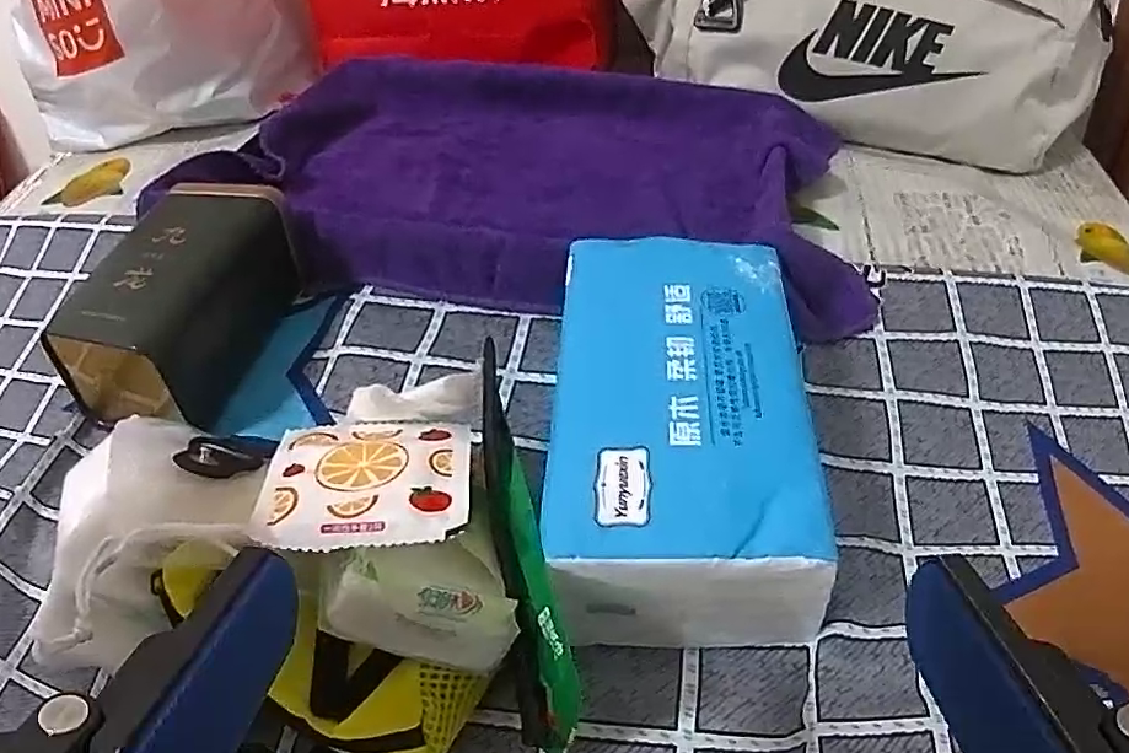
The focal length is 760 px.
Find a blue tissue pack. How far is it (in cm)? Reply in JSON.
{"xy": [686, 520], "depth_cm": 21.2}
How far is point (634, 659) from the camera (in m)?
0.24
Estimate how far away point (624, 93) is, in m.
0.50
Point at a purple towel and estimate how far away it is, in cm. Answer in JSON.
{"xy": [453, 182], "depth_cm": 45.2}
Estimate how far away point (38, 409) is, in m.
0.32
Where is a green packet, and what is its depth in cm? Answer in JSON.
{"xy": [542, 659], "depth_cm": 19.9}
